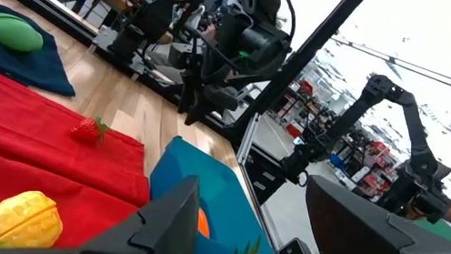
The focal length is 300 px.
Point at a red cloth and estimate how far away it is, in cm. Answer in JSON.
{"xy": [10, 154], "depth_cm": 28.4}
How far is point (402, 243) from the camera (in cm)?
6.0
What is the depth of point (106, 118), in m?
0.479
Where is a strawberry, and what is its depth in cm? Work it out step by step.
Position in the image: (89, 130)
Edges: (80, 140), (100, 122)
Size in the image = sqrt((100 - 80)**2 + (140 - 122)**2) = 27 px
Actual size ~ 3.5 cm
Depth = focal length * actual size / size in the image = 300 * 3.5 / 27 = 38.9 cm
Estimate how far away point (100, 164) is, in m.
0.371
